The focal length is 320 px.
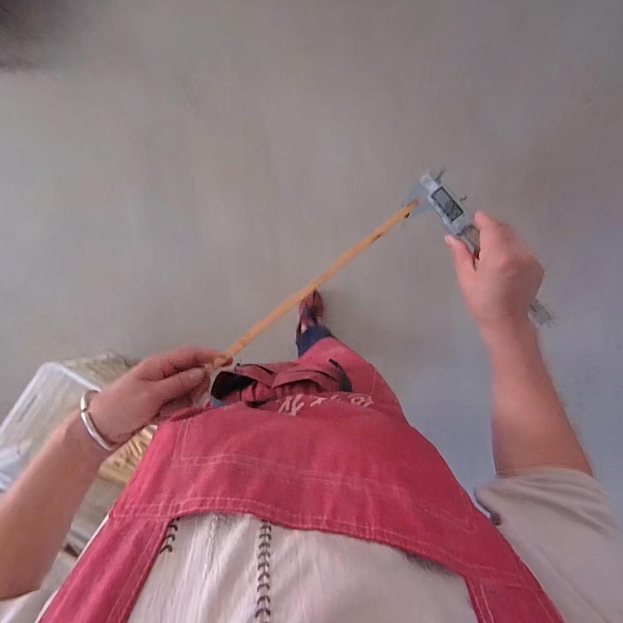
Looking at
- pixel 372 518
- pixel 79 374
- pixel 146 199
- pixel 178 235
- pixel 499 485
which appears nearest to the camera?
pixel 372 518

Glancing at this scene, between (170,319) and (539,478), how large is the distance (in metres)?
1.629

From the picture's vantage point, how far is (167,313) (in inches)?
64.56

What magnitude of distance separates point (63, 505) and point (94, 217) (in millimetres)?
1416

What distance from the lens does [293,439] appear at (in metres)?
0.263

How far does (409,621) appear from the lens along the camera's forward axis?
0.512ft

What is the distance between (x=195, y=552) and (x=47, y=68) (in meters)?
2.043

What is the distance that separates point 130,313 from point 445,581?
170.2 cm

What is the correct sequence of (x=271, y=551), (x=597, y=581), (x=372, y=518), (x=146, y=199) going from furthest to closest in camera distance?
(x=146, y=199)
(x=597, y=581)
(x=372, y=518)
(x=271, y=551)

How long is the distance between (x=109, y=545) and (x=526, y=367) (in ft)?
1.313

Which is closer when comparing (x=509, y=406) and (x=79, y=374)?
(x=509, y=406)

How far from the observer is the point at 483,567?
19.5 centimetres

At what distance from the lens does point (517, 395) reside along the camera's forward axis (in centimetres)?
35.5

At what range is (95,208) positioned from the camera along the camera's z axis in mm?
1377

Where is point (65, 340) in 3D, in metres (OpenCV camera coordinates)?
(-1.119, 0.131, 1.461)

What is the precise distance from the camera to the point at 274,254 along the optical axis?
1.440 meters

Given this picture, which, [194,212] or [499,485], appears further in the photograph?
[194,212]

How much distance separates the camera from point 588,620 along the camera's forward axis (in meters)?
0.202

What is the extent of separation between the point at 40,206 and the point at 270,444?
192.4 cm

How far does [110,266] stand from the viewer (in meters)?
1.493

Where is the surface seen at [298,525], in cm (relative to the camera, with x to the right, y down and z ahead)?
(-0.8, 13.4, 20.1)

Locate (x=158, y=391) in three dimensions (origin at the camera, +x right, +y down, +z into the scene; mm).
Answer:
(-168, 89, 353)

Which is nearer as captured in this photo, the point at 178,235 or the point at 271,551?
the point at 271,551
